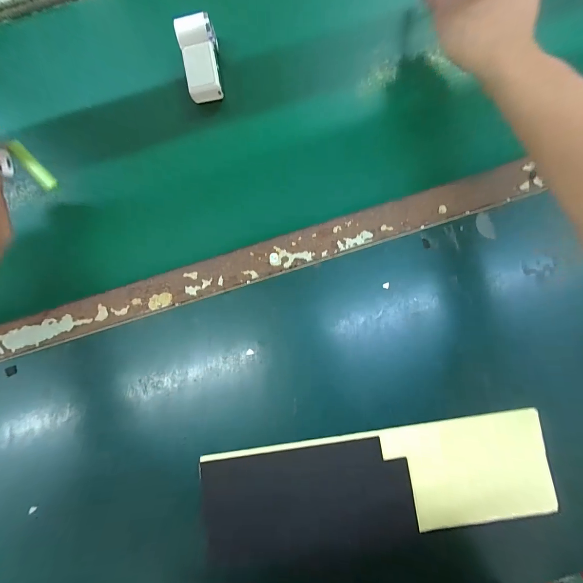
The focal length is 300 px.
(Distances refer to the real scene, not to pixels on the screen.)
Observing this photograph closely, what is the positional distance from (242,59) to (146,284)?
31.0cm

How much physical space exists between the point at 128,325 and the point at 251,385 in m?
0.270

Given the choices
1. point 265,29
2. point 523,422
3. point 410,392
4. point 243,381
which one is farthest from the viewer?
point 243,381

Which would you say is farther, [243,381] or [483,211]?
[243,381]

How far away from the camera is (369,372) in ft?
2.017

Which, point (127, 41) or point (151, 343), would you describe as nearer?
point (127, 41)

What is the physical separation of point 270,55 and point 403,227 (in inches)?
11.19

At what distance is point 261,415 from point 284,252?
1.376ft

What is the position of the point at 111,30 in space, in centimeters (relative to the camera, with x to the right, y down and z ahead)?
(-24.8, -35.9, 40.6)

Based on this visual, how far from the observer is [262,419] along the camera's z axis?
2.064ft

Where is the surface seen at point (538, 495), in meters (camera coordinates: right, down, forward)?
(0.261, 0.215, 0.322)

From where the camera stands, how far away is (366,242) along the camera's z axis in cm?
34.7

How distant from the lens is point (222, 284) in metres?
0.351

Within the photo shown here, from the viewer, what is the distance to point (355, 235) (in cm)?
34.7

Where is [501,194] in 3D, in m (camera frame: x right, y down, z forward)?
(0.243, -0.112, 0.348)

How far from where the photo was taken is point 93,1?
1.290 feet

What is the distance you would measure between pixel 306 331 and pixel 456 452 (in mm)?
363

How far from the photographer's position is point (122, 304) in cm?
35.8

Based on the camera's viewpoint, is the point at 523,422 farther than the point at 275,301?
No

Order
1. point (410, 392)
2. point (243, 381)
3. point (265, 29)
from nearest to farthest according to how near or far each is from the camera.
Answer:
point (265, 29), point (410, 392), point (243, 381)

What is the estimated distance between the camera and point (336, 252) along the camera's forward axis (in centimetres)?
34.8

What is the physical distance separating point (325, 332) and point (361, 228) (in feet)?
1.098

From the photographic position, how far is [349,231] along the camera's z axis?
34.7 cm
